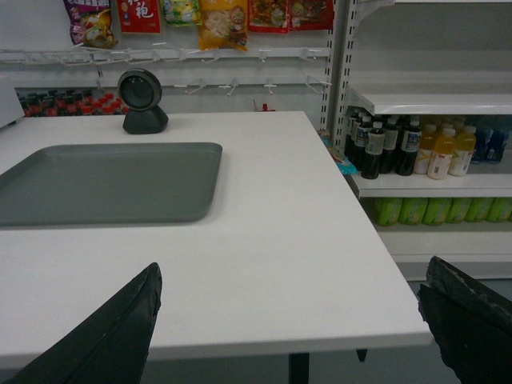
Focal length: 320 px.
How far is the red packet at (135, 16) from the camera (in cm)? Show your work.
Real span ≈ 14.0 cm
Edges: (119, 16), (158, 16)
Span in the image = 158 - 119 = 39 px
Depth = focal length * real span / span in the image = 320 * 14.0 / 39 = 114.9 cm
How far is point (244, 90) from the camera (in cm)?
128.8
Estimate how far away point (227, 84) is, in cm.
126.3
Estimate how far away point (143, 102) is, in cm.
71.5
